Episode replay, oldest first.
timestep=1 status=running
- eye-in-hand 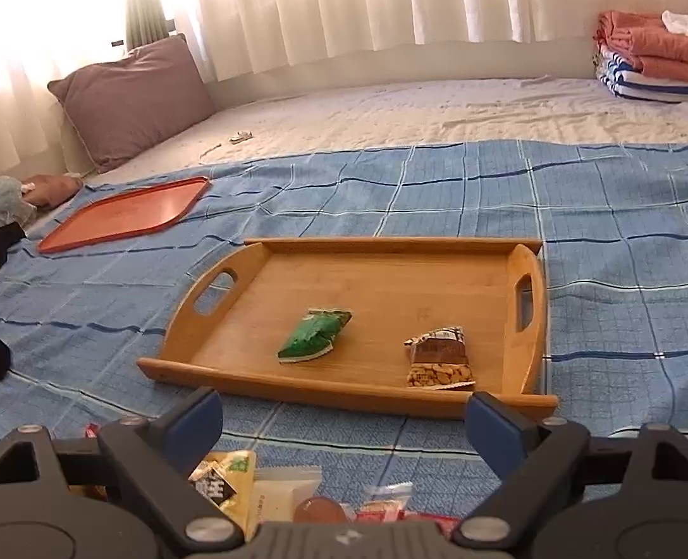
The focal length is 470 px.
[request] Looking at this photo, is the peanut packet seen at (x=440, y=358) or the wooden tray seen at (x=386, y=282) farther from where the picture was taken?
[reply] The wooden tray
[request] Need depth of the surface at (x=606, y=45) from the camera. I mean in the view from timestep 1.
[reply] Around 1.24 metres
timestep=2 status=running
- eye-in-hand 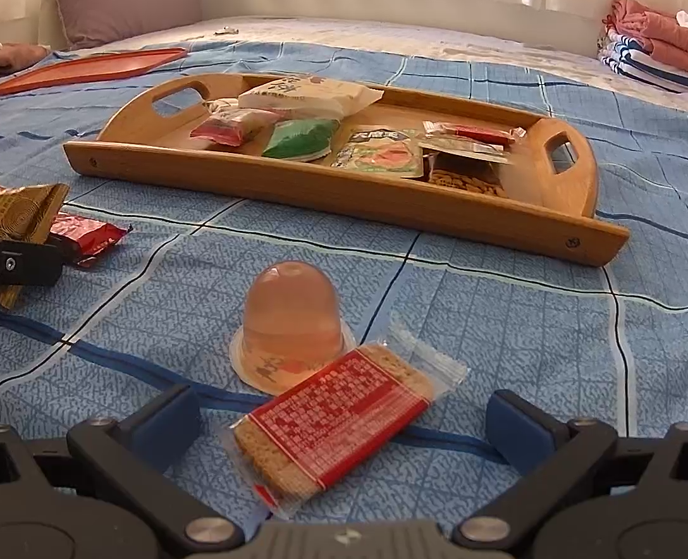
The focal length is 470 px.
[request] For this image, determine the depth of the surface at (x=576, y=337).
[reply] Around 0.18 metres
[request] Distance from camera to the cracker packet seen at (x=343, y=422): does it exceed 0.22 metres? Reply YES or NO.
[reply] NO
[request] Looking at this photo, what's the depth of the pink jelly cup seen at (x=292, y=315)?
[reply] Around 0.15 metres
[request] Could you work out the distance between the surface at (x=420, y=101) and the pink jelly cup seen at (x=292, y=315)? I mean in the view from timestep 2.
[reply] Around 0.36 metres
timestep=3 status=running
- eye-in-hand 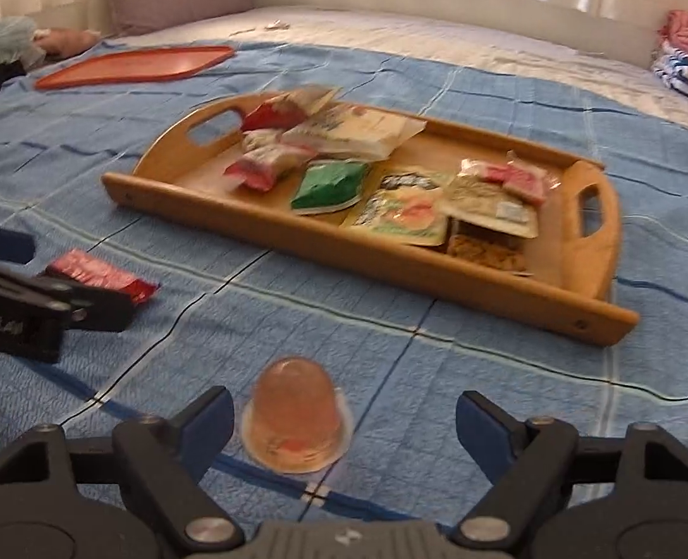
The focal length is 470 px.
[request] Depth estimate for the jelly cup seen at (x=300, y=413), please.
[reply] Around 0.17 metres
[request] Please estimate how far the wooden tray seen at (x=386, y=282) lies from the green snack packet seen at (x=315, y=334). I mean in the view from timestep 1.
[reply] Around 0.12 metres
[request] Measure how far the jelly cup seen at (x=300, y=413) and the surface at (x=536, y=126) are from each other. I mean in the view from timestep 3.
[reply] Around 0.50 metres
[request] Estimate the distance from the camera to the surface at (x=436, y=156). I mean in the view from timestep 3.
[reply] Around 0.41 metres
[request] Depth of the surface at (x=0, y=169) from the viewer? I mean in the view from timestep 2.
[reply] Around 0.32 metres
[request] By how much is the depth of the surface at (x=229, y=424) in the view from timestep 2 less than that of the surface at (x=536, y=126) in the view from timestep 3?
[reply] 0.39 metres
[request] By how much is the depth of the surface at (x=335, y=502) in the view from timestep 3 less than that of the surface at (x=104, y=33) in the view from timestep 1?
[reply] 1.29 metres
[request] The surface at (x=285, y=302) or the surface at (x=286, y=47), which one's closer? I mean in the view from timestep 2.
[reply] The surface at (x=285, y=302)
